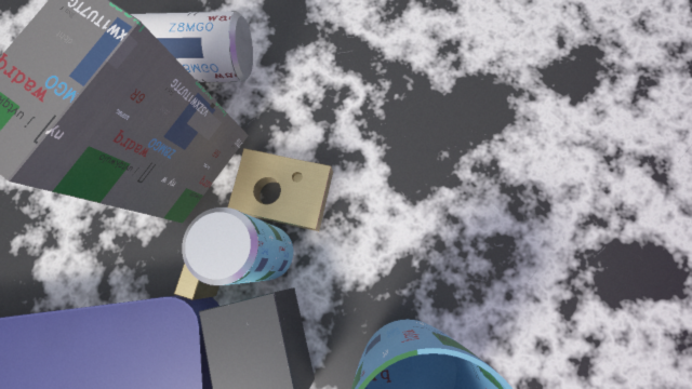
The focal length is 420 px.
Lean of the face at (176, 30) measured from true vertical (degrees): 89
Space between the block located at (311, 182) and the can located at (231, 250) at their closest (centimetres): 0.5
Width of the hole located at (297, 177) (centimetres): 1.0
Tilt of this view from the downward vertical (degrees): 11
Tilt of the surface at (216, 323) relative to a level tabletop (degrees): 0
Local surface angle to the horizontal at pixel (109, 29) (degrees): 0
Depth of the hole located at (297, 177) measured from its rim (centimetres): 0.9
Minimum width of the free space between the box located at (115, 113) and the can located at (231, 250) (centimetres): 6.3
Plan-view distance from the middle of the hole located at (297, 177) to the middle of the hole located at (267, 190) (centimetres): 3.2
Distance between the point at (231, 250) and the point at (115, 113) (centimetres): 11.2
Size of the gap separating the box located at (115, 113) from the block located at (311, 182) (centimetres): 1.4
